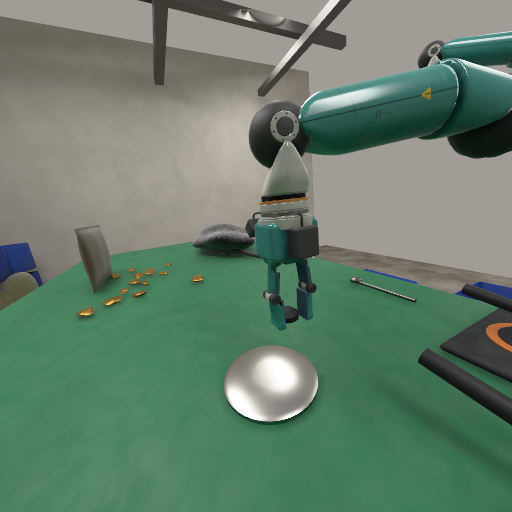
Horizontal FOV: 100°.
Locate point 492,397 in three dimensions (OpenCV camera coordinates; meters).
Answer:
(0.228, 0.137, 0.204)

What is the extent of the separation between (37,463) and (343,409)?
386 millimetres

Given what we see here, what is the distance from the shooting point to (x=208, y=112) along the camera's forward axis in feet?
9.817

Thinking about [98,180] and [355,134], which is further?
[98,180]

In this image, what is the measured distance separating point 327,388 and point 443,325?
0.301 m

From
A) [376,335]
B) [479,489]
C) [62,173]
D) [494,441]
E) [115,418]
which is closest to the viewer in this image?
[479,489]

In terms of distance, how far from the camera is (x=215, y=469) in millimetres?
233

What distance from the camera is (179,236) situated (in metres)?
3.114

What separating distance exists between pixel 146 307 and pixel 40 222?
2.851 m

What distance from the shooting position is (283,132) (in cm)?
22.1

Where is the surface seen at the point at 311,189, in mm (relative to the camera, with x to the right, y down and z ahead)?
(1034, -1240, 3945)

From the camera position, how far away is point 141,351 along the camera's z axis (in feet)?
1.477

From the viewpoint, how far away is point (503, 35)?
581 millimetres

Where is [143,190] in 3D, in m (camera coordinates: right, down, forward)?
(-1.502, -0.874, 2.825)

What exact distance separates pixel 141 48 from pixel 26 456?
148.00 inches

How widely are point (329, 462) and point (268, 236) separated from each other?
25.5 cm

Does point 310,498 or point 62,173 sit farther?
point 62,173

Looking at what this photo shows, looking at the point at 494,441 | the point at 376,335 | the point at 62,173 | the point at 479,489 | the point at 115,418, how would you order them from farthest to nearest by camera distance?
the point at 62,173 → the point at 376,335 → the point at 115,418 → the point at 494,441 → the point at 479,489

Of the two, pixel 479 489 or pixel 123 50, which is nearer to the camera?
pixel 479 489

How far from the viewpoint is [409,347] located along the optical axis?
1.246ft

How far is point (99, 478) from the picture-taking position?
23.6 cm

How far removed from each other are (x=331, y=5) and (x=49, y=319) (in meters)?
2.900

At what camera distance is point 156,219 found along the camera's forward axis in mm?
2949
